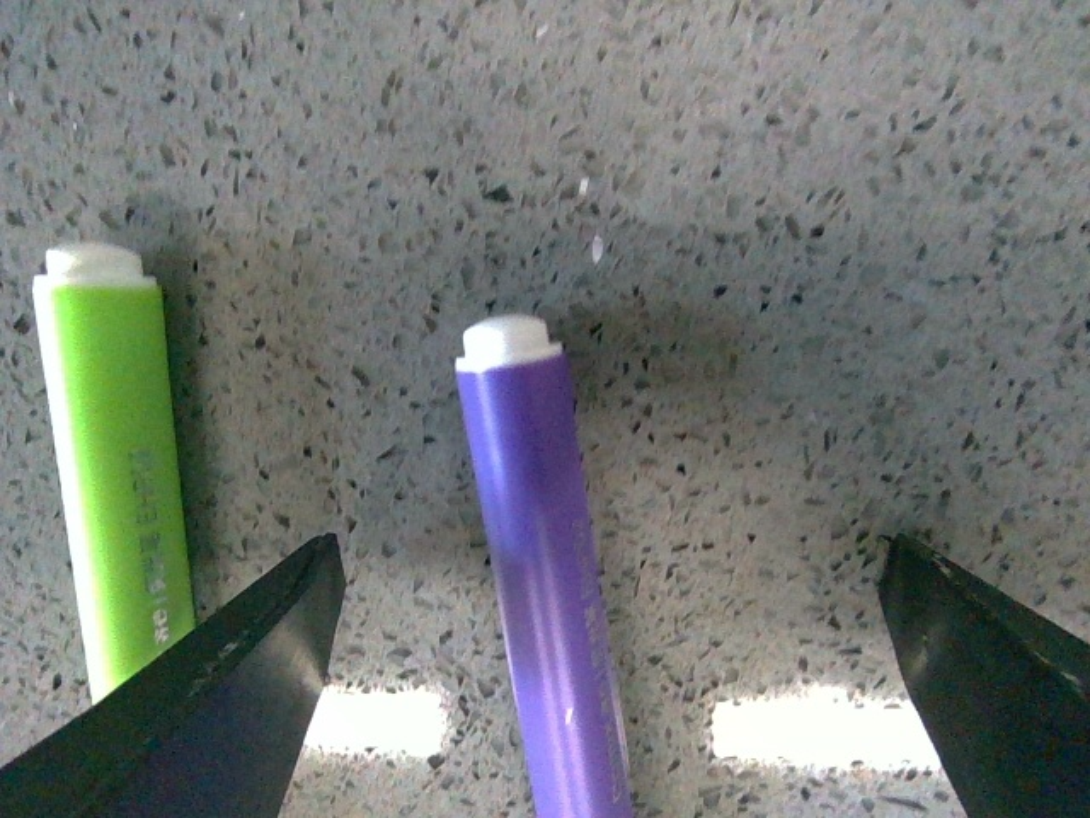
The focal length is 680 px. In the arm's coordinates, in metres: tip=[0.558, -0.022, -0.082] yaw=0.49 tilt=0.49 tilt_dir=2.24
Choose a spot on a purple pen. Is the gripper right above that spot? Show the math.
Purple pen: pixel (516, 392)
Going straight down, the gripper lands at: (603, 562)
Gap right in the picture ~ -0.012 m
Gap up in the picture ~ 0.026 m
Picture right, in the arm's axes = (cos(yaw), sin(yaw)) = (cos(0.49), sin(0.49)) = (0.882, 0.471)
Picture up, in the arm's axes = (-sin(yaw), cos(yaw)) = (-0.471, 0.882)
Move = gap right * picture right + gap up * picture up = -0.012 * (0.882, 0.471) + 0.026 * (-0.471, 0.882) = (-0.023, 0.017) m
Target = tip + move = (0.558, -0.022) + (-0.023, 0.017) = (0.535, -0.005) m
Distance to move = sqrt((-0.023)**2 + 0.017**2) = 0.029 m
Lined up (within 0.02 m)? 0.029 >= 0.02, so no
